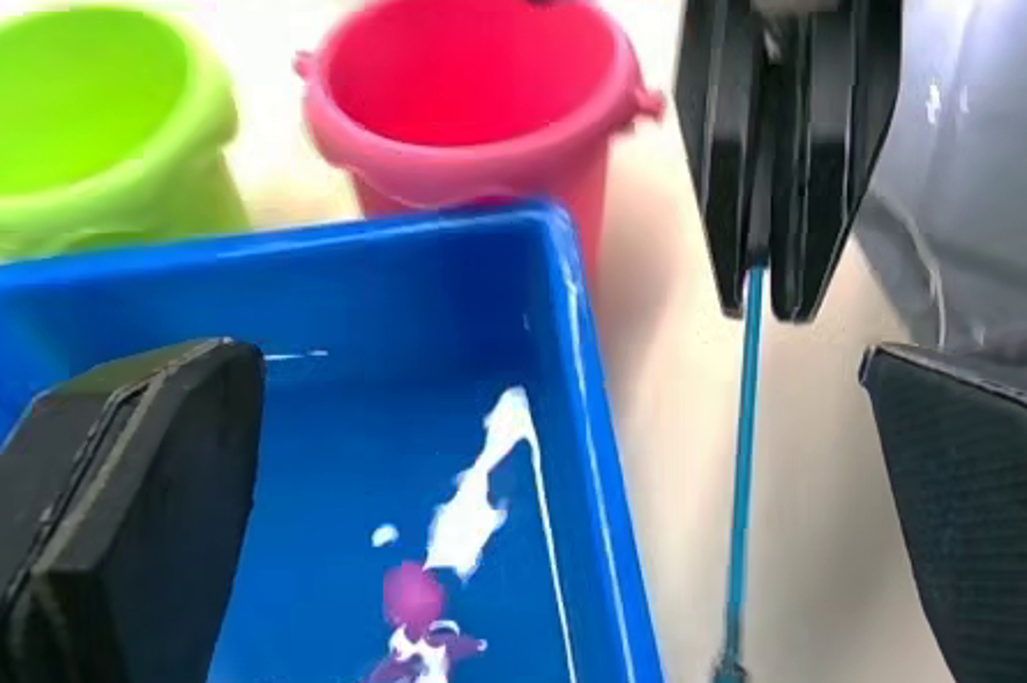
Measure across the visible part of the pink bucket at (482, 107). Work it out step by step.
Actual size ≈ 11.0 cm
Edges: (300, 53), (610, 145)
Size in pixels = √((610 - 300)² + (145 - 53)²) = 323 px
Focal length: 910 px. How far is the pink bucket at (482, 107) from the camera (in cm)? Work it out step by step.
Distance = focal length × actual size / size in pixels = 910 × 11.0 / 323 = 31.0 cm
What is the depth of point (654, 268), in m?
0.373
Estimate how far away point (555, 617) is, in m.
0.277
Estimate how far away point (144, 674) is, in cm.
6.5
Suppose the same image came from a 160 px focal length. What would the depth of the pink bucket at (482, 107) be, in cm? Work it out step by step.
Distance = focal length × actual size / size in pixels = 160 × 11.0 / 323 = 5.4 cm
